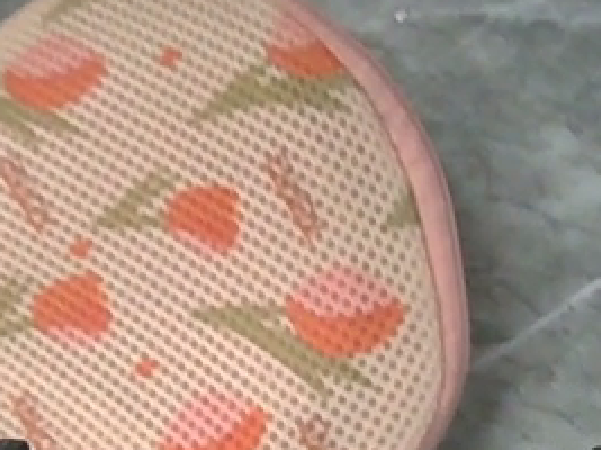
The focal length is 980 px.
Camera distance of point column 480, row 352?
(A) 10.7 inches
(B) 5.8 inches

A

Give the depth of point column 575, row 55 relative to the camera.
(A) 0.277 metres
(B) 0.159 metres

A

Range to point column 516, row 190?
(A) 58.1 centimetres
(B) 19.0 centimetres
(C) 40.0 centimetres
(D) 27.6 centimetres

D

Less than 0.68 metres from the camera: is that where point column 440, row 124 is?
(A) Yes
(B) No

A

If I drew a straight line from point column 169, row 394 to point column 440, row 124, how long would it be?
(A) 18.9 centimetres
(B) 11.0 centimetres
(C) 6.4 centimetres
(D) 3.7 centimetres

B

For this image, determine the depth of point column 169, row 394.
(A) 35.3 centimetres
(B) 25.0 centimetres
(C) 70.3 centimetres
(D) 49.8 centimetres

B

